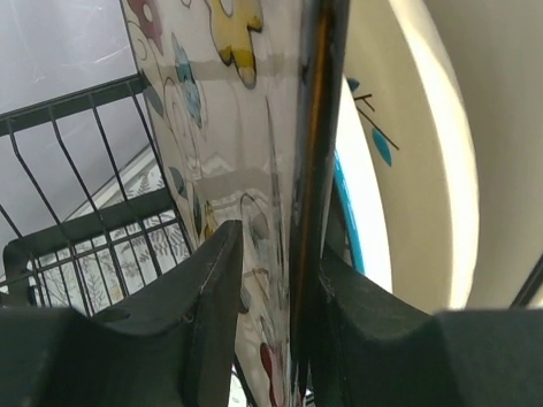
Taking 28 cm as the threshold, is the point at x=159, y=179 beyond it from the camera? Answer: yes
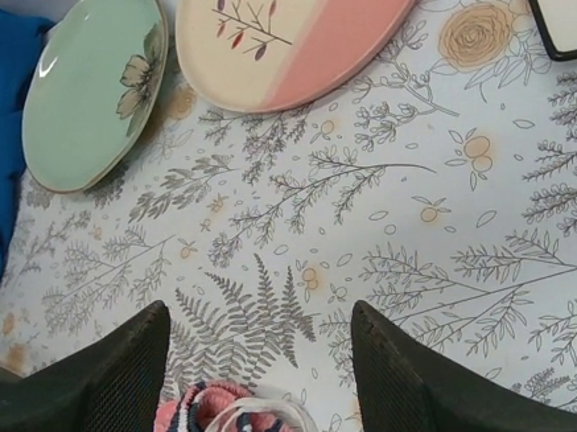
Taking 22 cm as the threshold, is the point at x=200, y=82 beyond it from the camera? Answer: yes
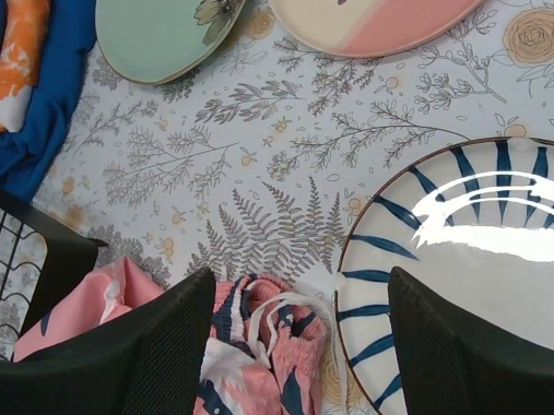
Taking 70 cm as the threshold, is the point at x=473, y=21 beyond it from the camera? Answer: no
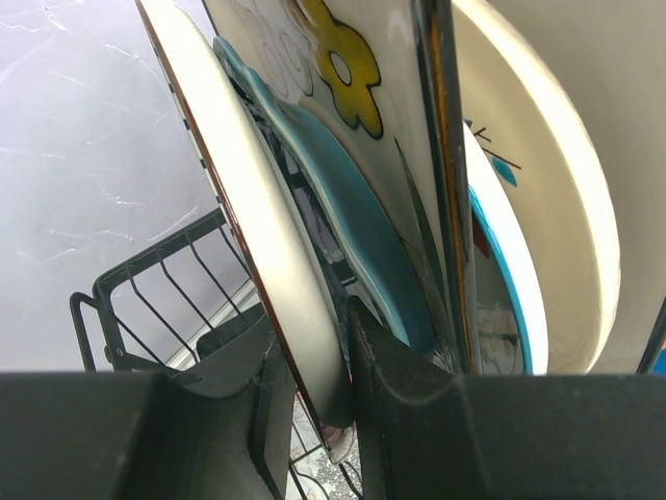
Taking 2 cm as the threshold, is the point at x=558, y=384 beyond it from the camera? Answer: yes
